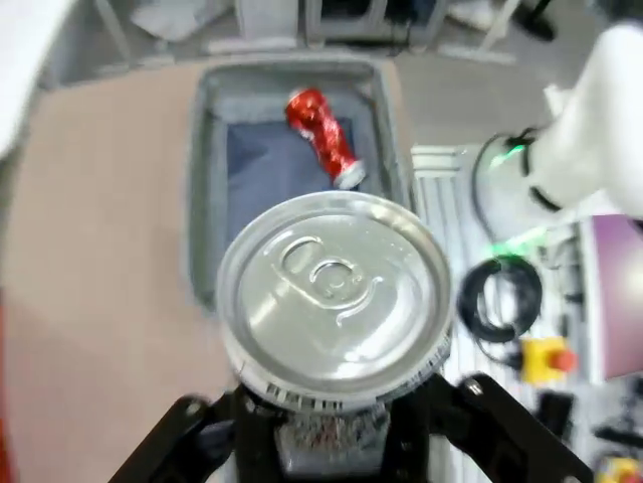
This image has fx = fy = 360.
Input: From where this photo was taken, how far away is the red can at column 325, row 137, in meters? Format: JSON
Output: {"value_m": 0.412}
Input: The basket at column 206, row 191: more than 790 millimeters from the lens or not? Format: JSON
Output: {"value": false}
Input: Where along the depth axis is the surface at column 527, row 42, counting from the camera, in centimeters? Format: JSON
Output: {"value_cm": 164.6}
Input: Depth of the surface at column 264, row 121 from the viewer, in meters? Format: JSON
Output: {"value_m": 0.455}
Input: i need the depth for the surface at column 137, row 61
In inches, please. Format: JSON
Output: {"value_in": 55.3}
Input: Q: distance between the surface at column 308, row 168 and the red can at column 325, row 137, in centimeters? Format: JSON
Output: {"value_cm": 4.9}
